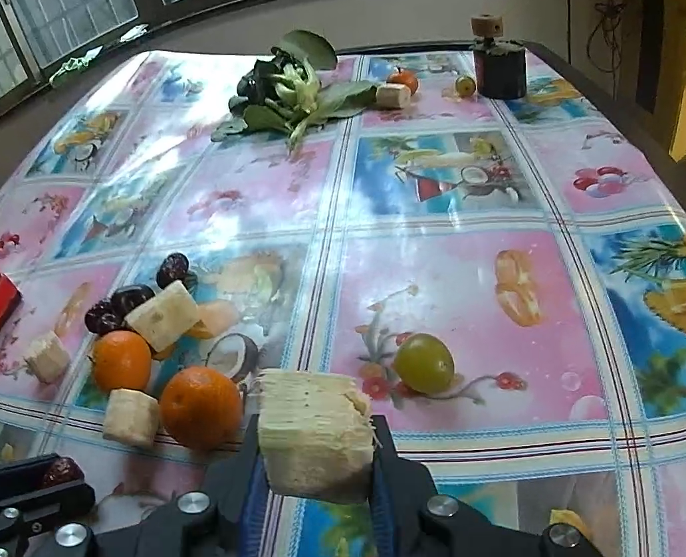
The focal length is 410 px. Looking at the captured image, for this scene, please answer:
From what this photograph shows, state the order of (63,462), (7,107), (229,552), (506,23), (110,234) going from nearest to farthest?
(229,552) < (63,462) < (110,234) < (506,23) < (7,107)

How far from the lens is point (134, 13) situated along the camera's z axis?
120.2 cm

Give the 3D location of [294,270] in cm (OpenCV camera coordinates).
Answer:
(-2.8, -0.5, 24.0)

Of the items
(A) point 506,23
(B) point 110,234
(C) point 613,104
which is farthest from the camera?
(A) point 506,23

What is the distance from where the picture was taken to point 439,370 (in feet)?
0.521

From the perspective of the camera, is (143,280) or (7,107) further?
(7,107)

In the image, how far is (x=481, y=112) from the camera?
0.365 metres

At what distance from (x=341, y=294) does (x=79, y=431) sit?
6.56 inches

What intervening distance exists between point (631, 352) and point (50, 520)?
275mm

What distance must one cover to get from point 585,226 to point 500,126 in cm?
15.2

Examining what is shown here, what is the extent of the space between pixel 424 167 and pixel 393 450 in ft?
0.802

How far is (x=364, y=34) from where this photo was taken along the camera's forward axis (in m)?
1.125

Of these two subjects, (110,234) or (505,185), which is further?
(110,234)

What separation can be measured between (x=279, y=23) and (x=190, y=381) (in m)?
1.285

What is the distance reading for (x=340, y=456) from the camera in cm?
10.0

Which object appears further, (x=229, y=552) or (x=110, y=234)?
(x=110, y=234)

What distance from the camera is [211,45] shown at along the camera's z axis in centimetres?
115.0

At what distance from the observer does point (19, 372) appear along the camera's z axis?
0.222 m

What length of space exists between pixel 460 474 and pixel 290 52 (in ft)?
1.585

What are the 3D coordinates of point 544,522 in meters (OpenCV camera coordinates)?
(0.077, 0.087, 0.118)

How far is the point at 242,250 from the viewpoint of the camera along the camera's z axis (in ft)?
0.864

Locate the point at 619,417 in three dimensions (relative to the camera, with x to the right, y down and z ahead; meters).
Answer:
(0.121, 0.055, 0.139)

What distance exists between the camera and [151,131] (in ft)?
1.521
